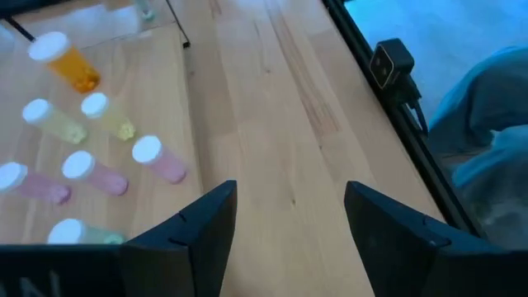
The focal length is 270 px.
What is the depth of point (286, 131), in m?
0.35
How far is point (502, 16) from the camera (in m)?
1.43
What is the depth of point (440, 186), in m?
0.29
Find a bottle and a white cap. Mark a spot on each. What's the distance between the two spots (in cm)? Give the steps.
Bottle: at (83, 168), depth ≈ 23.8 cm
White cap: at (50, 45), depth ≈ 31.8 cm
Difference across the image ≈ 17.2 cm
Depth difference = 31.8 - 23.8 = 8.0 cm
Straight-line distance = √(difference across the image² + depth difference²) = √(17.2² + 8.0²) = 19.0 cm
